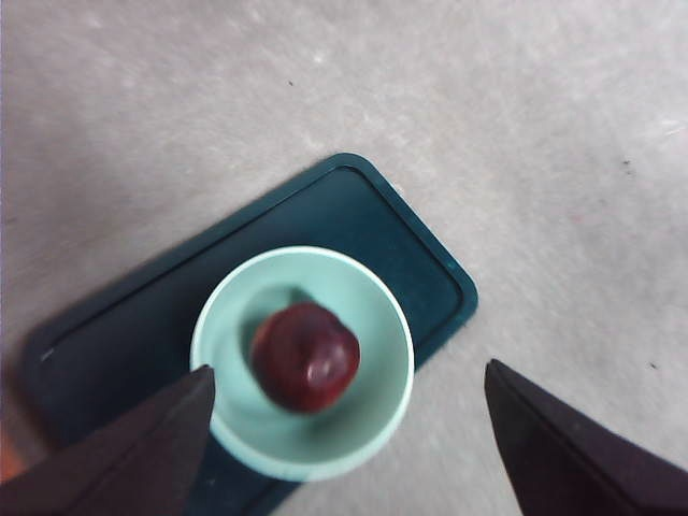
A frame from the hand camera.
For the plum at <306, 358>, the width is 6.0 cm.
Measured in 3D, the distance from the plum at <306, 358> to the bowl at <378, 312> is 6.1 cm.
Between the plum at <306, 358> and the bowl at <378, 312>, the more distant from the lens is the bowl.
